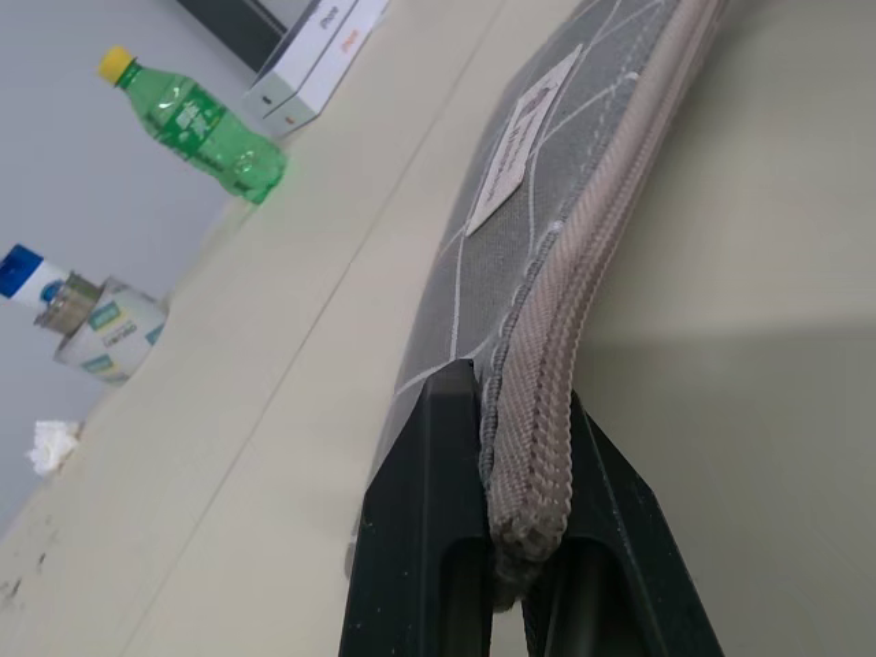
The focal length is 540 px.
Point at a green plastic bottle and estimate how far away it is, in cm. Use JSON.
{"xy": [181, 115], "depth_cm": 44.2}
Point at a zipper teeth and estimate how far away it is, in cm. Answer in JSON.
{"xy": [552, 430], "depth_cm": 6.3}
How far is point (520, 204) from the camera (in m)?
0.127
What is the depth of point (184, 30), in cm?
80.8
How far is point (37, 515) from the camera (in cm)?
48.2
